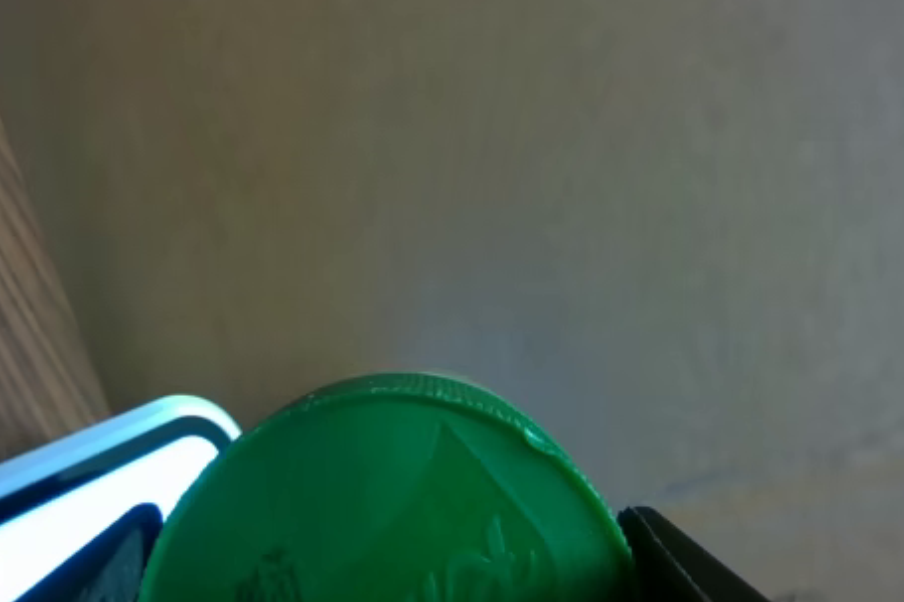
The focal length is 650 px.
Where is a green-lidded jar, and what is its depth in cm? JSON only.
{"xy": [392, 535], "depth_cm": 7.2}
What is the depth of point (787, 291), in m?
0.196
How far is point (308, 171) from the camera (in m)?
0.255
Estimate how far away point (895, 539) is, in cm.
19.0
